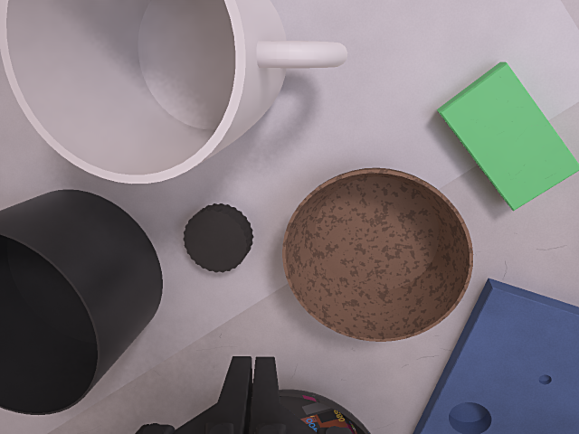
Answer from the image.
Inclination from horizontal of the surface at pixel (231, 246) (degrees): 0 degrees
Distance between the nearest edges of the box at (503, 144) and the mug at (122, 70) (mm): 59 mm
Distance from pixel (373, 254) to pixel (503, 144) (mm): 95 mm
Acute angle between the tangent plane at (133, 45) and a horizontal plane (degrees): 83 degrees
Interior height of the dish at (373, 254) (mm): 36 mm
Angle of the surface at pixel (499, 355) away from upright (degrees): 90 degrees
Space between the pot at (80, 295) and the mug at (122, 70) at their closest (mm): 69 mm
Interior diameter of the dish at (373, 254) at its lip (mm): 95 mm
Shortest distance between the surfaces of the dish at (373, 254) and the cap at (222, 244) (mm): 32 mm
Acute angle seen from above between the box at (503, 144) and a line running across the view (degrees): 50 degrees
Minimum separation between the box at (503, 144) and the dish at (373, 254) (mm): 25 mm
